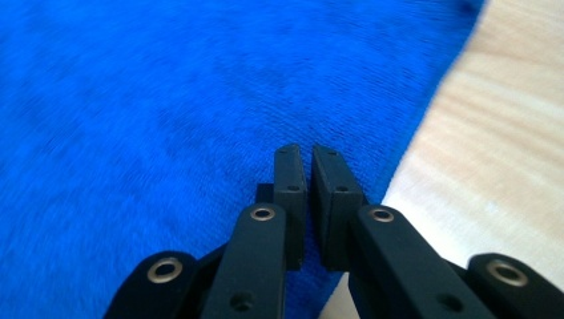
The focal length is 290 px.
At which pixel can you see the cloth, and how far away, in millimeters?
(166, 100), 136 millimeters

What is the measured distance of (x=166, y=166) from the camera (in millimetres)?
115

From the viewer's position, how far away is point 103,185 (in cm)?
11.4

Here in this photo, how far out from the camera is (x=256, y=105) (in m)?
0.126

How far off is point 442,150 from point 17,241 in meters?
0.165

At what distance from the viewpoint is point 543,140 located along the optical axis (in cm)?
12.1

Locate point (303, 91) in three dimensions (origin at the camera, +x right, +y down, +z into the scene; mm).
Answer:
(10, -31, 127)

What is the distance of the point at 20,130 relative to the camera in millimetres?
134

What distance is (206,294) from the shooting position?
0.060 metres

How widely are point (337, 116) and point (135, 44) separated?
123 millimetres

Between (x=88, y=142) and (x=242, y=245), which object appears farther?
(x=88, y=142)

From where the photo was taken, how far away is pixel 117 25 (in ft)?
0.553

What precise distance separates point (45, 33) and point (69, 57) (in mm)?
29

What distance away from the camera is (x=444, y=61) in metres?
0.140

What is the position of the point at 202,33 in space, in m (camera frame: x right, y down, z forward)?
(-0.043, -0.069, 0.158)

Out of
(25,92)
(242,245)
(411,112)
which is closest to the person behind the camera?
(242,245)

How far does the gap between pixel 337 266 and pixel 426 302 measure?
0.120 ft

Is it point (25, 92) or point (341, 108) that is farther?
point (25, 92)
